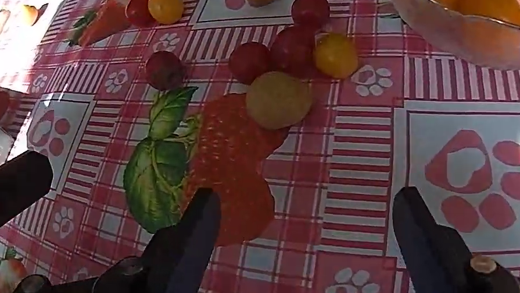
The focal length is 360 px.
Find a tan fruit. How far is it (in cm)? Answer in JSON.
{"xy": [277, 97], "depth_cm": 14.6}
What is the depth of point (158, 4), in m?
0.206
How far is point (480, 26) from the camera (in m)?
0.113
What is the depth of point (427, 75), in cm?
15.9
